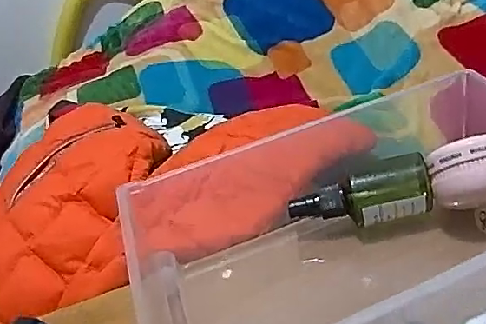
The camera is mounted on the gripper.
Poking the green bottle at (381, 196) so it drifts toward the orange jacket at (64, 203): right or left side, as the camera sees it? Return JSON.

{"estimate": "right"}

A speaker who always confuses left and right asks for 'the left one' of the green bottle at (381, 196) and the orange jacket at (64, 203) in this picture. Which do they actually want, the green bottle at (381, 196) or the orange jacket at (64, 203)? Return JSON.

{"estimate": "the green bottle"}

